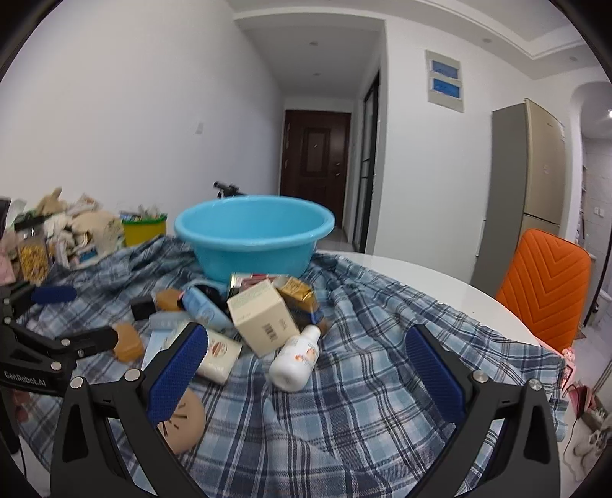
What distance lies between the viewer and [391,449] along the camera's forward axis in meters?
0.14

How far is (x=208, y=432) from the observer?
15.0cm

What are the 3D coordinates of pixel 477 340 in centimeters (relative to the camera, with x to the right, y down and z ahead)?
(26.7, 12.9, 27.4)

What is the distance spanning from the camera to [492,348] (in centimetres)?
25.7

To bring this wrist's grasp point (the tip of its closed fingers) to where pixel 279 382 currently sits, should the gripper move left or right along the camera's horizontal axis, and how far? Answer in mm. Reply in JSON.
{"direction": "left", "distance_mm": 25}

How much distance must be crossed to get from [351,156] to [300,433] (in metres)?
4.07

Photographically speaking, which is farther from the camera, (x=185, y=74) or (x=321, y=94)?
(x=321, y=94)

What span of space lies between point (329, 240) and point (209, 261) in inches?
129.69

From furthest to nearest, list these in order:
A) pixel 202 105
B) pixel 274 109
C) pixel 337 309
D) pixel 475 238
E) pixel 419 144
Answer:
pixel 274 109
pixel 475 238
pixel 419 144
pixel 202 105
pixel 337 309

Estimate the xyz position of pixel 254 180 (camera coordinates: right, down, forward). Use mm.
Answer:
(-604, -916, 2665)

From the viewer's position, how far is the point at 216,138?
1.55 m

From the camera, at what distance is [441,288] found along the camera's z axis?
47.1 cm

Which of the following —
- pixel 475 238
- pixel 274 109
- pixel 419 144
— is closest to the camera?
pixel 419 144

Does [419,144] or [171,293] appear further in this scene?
[419,144]

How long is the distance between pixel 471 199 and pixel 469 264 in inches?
21.56

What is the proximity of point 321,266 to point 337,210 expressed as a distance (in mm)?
3901

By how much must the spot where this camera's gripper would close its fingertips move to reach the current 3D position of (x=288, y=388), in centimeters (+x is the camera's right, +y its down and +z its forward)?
(-1.7, 9.0, 7.3)

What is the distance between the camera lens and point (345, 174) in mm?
4048

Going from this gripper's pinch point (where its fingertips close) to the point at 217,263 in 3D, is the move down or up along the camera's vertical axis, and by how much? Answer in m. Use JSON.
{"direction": "up", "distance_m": 0.026}

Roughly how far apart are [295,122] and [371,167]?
215.5 centimetres

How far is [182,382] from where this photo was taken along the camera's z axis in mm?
73

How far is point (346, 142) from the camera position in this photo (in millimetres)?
3844

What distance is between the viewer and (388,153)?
1455 mm

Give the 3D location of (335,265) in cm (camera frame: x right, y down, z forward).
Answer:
(6.6, 1.8, 50.9)

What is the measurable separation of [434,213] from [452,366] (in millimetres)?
1782

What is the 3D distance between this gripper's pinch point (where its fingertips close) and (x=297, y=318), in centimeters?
15.4
